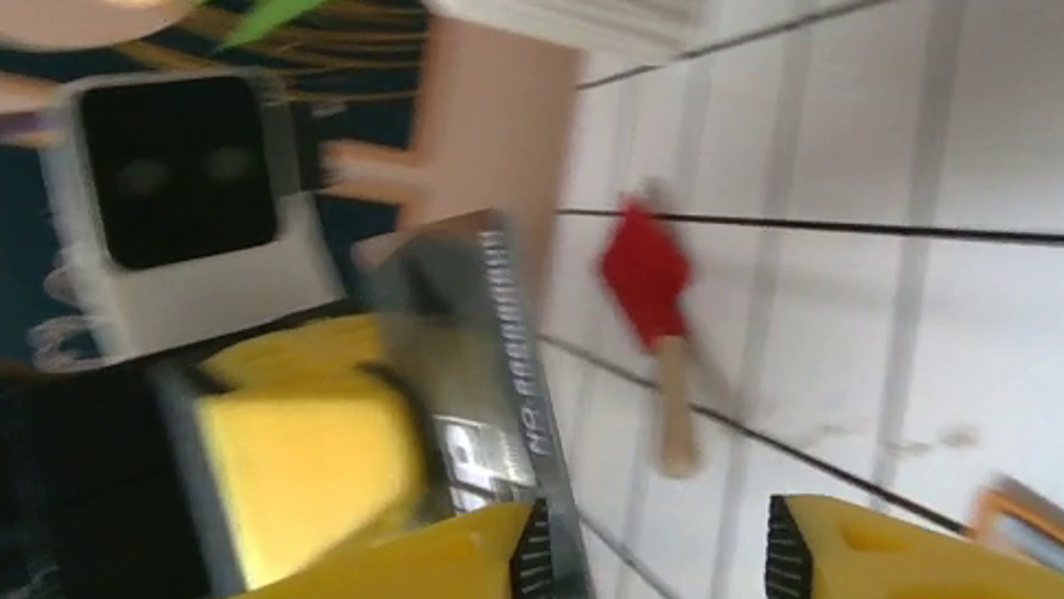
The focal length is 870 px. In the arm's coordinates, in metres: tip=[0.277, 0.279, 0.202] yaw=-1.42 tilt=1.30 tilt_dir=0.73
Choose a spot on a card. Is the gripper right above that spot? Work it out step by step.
Card: pixel (488, 347)
Spot straight below the gripper: right of the image
Error right in the image ≈ -0.011 m
Error up in the image ≈ 0.024 m
Image right, in the arm's axes = (cos(yaw), sin(yaw)) = (cos(-1.42), sin(-1.42)) = (0.150, -0.989)
Image up, in the arm's axes = (-sin(yaw), cos(yaw)) = (0.989, 0.150)
Move = error right · image right + error up · image up = -0.011 · (0.150, -0.989) + 0.024 · (0.989, 0.150) = (0.022, 0.014) m
Goal = tip + move = (0.277, 0.279) + (0.022, 0.014) = (0.299, 0.293) m
Length of the move = √(0.022² + 0.014²) = 0.026 m
Lined up (within 0.02 m)? 0.026 ≥ 0.02, so no
